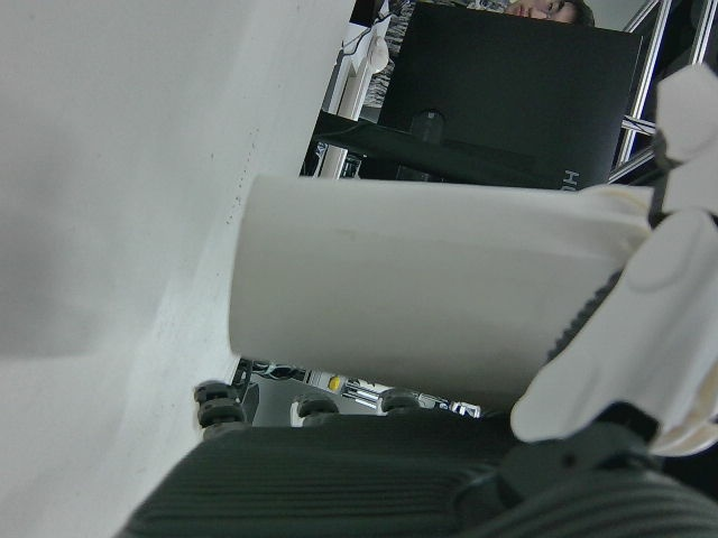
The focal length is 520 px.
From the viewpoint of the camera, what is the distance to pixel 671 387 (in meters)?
0.08

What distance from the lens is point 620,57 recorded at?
0.69 metres

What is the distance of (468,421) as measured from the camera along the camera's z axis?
0.347ft

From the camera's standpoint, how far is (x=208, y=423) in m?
0.15

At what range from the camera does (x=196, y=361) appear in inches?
12.87

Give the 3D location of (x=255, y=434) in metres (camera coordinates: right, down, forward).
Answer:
(-0.020, 0.031, 0.099)

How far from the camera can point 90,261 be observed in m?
0.19

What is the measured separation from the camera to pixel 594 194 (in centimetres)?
11.6

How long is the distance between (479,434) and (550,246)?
0.04 m

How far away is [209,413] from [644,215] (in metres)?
0.12

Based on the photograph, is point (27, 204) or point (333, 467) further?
point (27, 204)

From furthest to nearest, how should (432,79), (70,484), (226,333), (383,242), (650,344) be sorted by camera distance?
(432,79) > (226,333) > (70,484) > (383,242) > (650,344)

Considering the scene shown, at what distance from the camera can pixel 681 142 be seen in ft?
0.29

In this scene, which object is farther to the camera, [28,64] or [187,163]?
[187,163]

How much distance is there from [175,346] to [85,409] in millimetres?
75

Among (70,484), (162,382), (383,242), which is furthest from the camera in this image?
(162,382)

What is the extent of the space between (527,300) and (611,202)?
0.094ft

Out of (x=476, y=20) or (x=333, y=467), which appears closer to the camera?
(x=333, y=467)

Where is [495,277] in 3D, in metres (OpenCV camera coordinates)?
(0.028, 0.001, 0.110)

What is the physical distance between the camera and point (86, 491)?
235mm

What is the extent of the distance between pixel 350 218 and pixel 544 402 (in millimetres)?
61

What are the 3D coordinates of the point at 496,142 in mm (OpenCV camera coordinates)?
(181, -173, 691)

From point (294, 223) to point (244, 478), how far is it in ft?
0.21
